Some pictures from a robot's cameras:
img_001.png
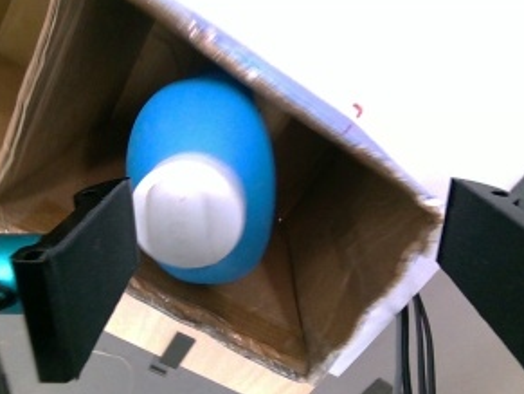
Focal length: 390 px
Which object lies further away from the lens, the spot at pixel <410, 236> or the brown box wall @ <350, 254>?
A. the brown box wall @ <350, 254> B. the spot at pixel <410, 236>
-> A
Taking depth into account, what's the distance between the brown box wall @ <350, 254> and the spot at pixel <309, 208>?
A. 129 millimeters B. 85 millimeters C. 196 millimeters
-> B
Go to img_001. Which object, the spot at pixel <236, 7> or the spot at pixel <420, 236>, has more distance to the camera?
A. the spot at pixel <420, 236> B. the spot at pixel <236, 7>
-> B
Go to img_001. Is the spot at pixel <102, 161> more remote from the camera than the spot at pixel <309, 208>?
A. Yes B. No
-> B
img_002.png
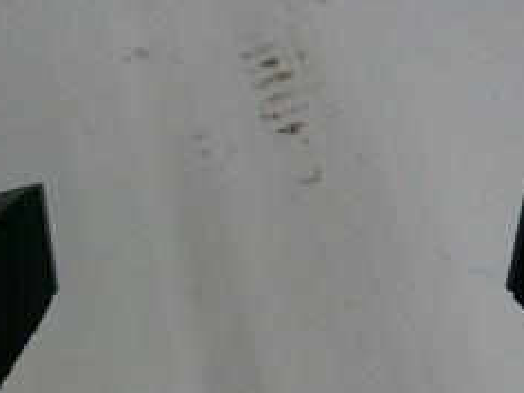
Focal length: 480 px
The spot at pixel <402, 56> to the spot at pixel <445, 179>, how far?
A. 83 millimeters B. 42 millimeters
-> A
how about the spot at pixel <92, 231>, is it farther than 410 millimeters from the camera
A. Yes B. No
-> B
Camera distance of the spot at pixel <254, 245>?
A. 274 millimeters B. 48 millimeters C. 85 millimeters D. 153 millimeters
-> A
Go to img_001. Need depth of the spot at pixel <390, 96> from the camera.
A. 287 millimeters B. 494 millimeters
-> A
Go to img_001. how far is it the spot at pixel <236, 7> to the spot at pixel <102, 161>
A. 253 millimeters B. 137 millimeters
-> B
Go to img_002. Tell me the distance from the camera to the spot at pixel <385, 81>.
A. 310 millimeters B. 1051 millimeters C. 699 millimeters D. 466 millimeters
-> A
